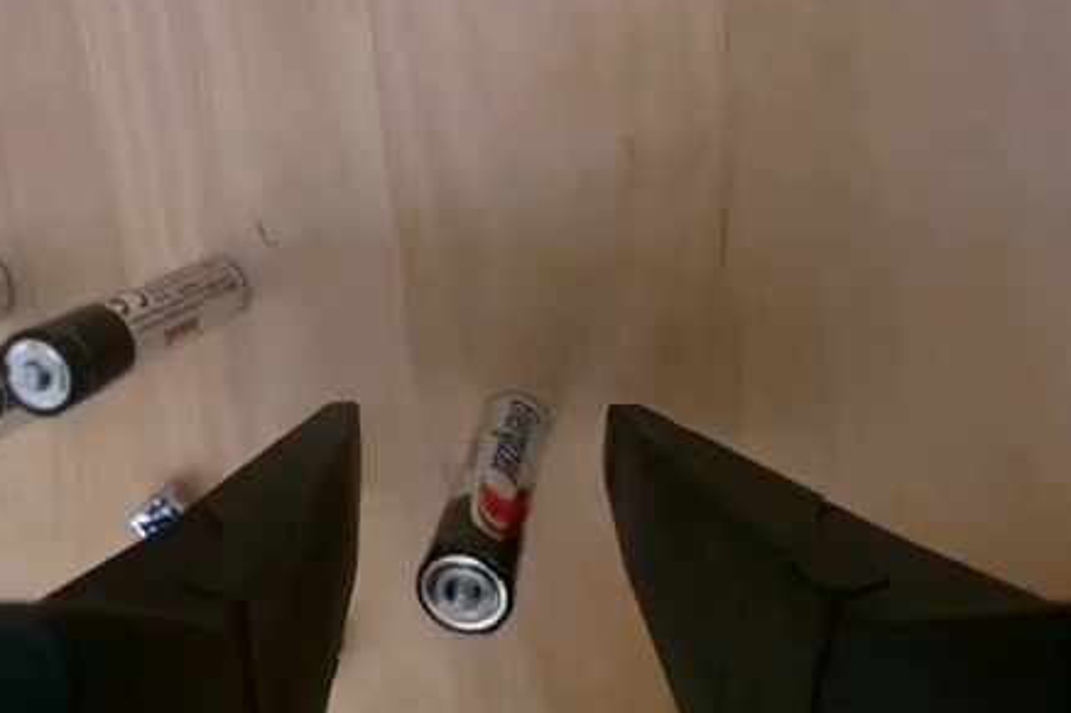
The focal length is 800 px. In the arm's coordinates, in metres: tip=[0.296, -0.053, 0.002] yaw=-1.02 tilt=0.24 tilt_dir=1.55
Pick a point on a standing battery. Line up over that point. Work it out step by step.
Standing battery: at (481, 518)
Where the gripper would land: (498, 443)
Error right in the picture ≈ 0.001 m
Error up in the picture ≈ 0.002 m
Picture right, in the arm's axes = (cos(yaw), sin(yaw)) = (cos(-1.02), sin(-1.02)) = (0.523, -0.852)
Picture up, in the arm's axes = (-sin(yaw), cos(yaw)) = (0.852, 0.523)
Move = error right × picture right + error up × picture up = 0.001 × (0.523, -0.852) + 0.002 × (0.852, 0.523) = (0.002, 0.000) m
Goal = tip + move = (0.296, -0.053) + (0.002, 0.000) = (0.298, -0.053) m
Length of the move = √(0.002² + 0.000²) = 0.002 m
Lined up before moving (within 0.02 m)? 0.002 < 0.02, so yes
